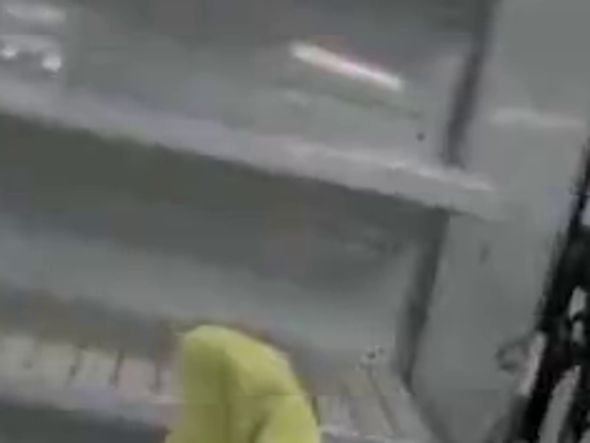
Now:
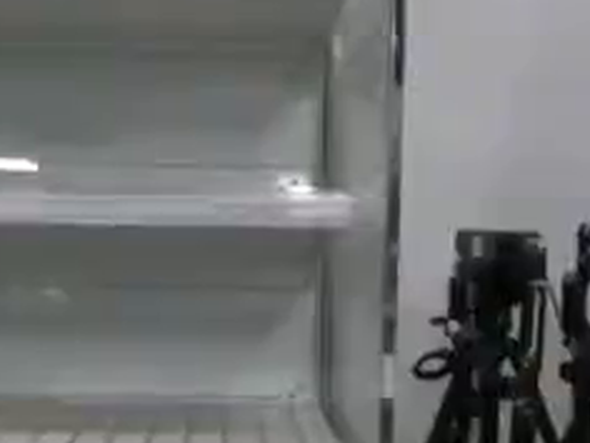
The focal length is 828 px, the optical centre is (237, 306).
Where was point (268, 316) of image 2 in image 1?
[361, 273]
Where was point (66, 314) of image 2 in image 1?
[154, 227]
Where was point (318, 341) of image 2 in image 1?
[408, 308]
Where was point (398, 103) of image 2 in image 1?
out of view
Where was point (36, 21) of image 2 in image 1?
out of view
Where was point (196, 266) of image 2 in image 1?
[300, 205]
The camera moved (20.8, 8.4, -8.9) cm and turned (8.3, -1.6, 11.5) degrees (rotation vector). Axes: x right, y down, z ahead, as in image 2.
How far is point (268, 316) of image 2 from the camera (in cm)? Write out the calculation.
In image 1: (361, 273)
Lens distortion: small
Without the rotation = (361, 273) rotated by (-8.3, 1.6, -11.5) degrees = (388, 366)
Shift in x = 388 - 268 = 120 px
Pixels from centre = 388 - 237 = 151 px
Depth = (focal length · move right - pixels from centre · move ahead) / shift = (828 · 20.8 - 151 · (-8.9)) / 120 = (17222.4 - (-1343.9)) / 120 = 18566.3 / 120 = 154.7 cm
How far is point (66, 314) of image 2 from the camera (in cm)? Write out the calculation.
In image 1: (154, 227)
Lens distortion: small
Without the rotation = (154, 227) rotated by (-8.3, 1.6, -11.5) degrees = (175, 362)
Shift in x = 175 - 66 = 109 px
Pixels from centre = 175 - 237 = -62 px
Depth = (focal length · move right - pixels from centre · move ahead) / shift = (828 · 20.8 - (-62) · (-8.9)) / 109 = (17222.4 - 551.8) / 109 = 16670.6 / 109 = 152.9 cm
